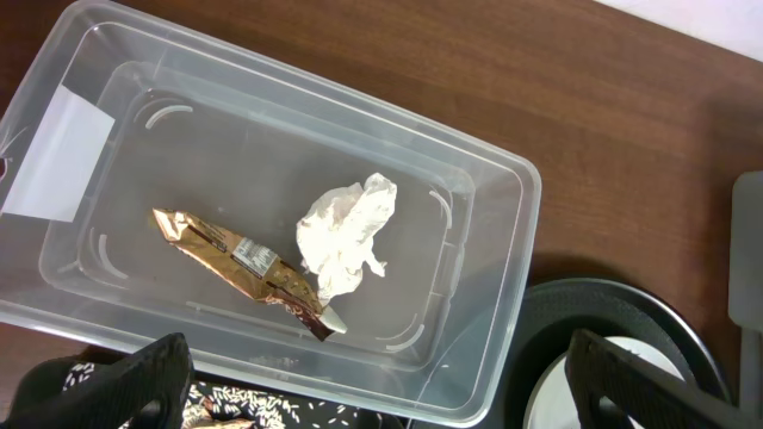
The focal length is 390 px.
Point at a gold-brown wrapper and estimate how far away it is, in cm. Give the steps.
Location: (242, 261)
Opposite edges: (163, 208), (344, 329)
Size in the image = sqrt((344 - 163)^2 + (329 - 208)^2) = 218 px
Real size ≈ 16.3 cm
Distance from the camera = focal length * real size / size in the image = 390 * 16.3 / 218 = 29.2 cm
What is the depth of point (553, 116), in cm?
40.6
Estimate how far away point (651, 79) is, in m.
0.438
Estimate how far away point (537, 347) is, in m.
0.376
